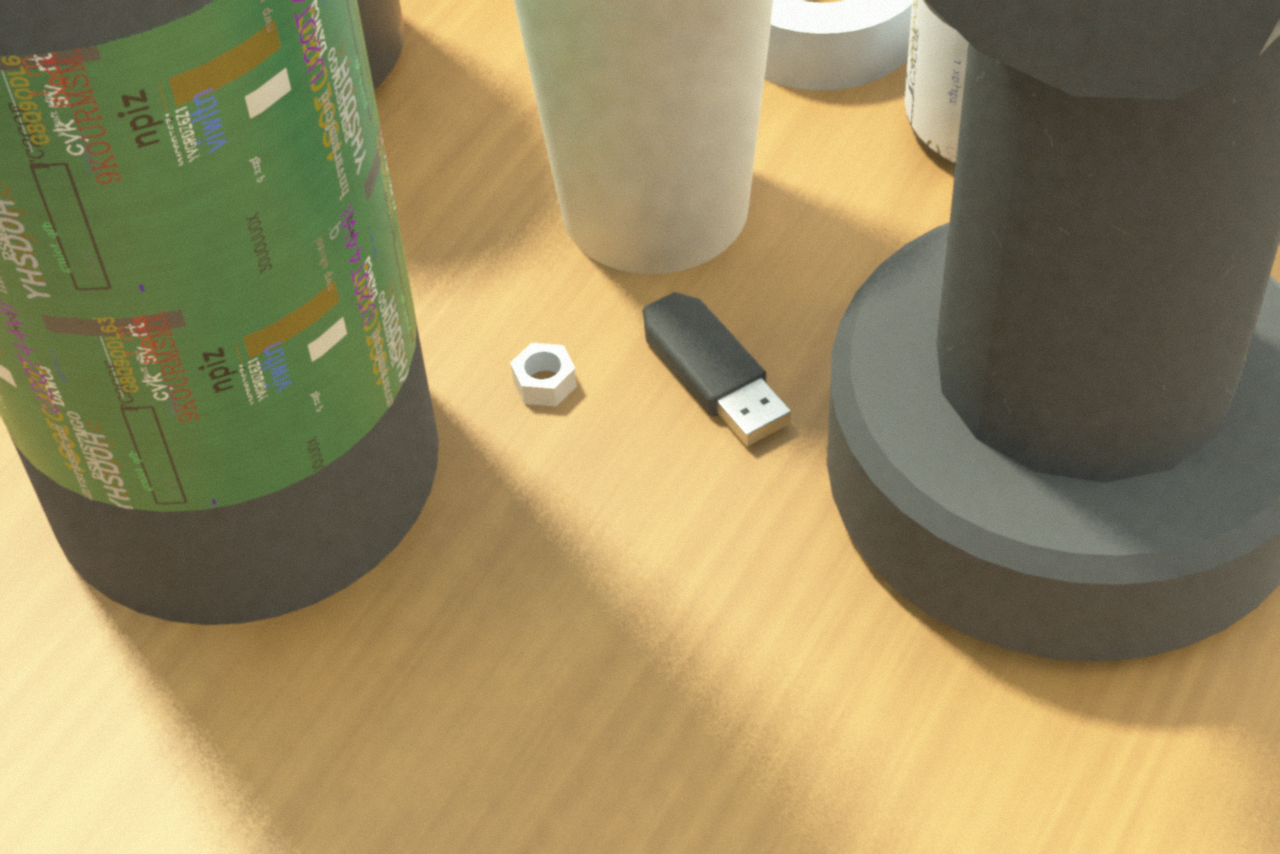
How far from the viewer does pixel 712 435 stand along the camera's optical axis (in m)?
0.454

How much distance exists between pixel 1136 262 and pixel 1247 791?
0.369 ft

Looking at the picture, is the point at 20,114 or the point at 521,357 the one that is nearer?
the point at 20,114

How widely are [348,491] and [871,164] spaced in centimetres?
17.1

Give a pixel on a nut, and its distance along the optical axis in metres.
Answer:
(543, 362), 0.467 metres

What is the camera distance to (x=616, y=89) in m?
0.436

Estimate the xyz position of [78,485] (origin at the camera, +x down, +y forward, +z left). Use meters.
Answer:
(0.012, 0.397, 0.110)

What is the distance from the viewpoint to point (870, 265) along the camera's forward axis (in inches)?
19.13

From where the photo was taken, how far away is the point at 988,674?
16.21 inches

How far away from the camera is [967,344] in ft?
1.290

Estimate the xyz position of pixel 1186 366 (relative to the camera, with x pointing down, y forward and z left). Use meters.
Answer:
(-0.011, 0.374, -0.101)

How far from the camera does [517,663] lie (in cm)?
41.8

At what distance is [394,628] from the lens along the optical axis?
1.394 feet

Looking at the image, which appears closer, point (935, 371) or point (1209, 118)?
point (1209, 118)

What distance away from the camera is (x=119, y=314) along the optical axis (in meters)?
0.353

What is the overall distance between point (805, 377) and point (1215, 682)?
0.115 metres

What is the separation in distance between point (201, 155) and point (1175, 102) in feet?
0.518

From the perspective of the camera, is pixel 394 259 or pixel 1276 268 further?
pixel 1276 268
